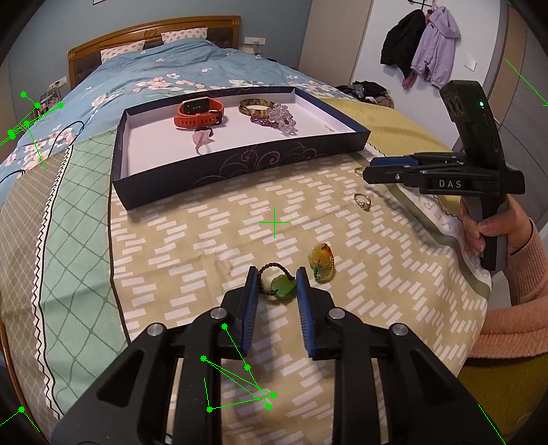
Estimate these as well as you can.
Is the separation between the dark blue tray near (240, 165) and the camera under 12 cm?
no
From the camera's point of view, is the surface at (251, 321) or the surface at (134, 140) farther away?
the surface at (134, 140)
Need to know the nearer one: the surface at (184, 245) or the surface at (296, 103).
the surface at (184, 245)
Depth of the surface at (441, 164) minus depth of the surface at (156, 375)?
roughly 9.7 cm
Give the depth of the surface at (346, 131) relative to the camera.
roughly 28.5 cm
